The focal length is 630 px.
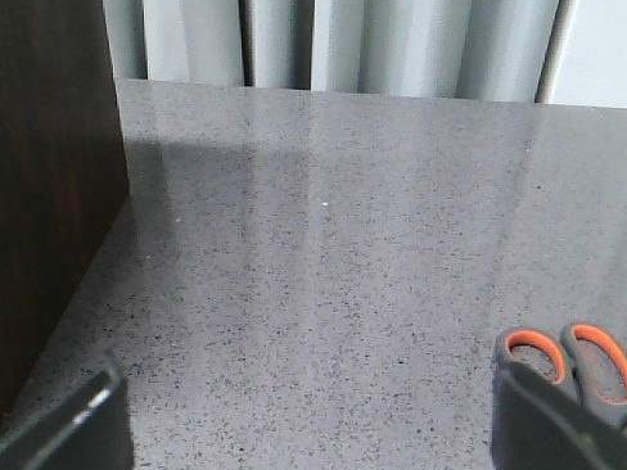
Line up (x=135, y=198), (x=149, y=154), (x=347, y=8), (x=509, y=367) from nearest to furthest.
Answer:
1. (x=509, y=367)
2. (x=135, y=198)
3. (x=149, y=154)
4. (x=347, y=8)

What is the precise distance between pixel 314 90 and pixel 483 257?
34.6 cm

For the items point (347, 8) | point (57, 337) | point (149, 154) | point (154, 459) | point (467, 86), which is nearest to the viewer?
point (154, 459)

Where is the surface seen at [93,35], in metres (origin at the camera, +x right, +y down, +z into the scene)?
(-0.144, -0.131, 0.416)

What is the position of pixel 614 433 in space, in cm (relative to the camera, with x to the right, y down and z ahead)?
(4.2, 2.7, 8.7)

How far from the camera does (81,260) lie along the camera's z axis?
421mm

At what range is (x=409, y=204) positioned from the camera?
52.3 cm

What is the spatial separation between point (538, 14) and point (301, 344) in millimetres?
484

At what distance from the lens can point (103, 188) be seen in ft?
1.491

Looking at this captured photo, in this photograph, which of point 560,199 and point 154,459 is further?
point 560,199

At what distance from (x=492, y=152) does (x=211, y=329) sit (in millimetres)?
350

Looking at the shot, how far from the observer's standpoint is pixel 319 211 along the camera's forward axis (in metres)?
0.511

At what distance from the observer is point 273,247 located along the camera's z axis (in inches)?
18.35

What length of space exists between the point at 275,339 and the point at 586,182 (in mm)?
340

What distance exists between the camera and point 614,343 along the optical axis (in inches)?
14.91

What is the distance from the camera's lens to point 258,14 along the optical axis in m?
0.682

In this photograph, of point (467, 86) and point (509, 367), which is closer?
point (509, 367)

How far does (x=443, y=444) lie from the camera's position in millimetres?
327

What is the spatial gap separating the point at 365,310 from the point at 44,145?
21.7 cm

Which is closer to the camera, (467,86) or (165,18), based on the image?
(165,18)

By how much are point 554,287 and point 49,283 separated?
32.9 centimetres

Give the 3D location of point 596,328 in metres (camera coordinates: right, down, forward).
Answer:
(0.174, 0.057, 0.389)

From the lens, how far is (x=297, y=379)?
0.360 meters
